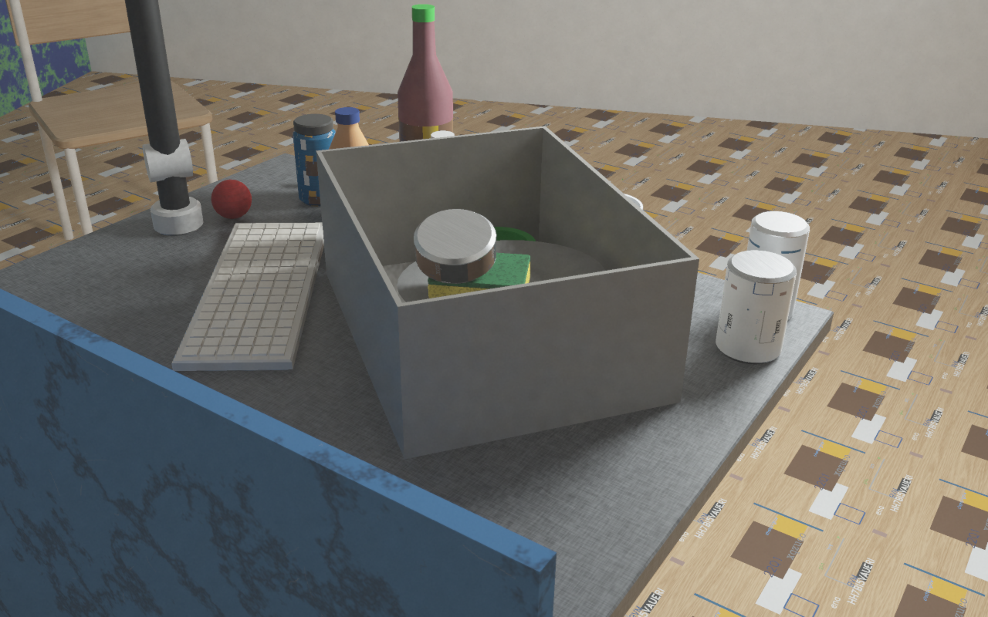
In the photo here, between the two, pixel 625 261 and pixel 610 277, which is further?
pixel 625 261

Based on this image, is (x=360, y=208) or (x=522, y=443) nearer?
(x=522, y=443)

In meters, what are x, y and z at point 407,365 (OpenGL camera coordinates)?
(-0.078, -0.052, -0.880)

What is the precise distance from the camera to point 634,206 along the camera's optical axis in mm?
1039

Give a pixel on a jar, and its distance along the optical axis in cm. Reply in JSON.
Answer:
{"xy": [306, 147], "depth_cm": 139.2}

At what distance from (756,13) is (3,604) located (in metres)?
3.646

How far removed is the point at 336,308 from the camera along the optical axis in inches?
46.51

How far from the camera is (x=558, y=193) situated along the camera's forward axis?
4.063 feet

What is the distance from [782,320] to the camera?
3.475 feet

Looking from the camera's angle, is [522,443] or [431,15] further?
[431,15]

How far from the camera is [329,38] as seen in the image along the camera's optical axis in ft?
14.508

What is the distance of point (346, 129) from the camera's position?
1.207 m

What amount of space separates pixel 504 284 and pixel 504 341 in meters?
0.103

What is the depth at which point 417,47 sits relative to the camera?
4.208ft

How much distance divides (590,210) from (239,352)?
0.437 meters

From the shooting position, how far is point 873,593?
184.4 centimetres

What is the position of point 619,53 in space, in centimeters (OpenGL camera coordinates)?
(54.5, 110.9, -419.3)

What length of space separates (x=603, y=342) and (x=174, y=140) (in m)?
0.696
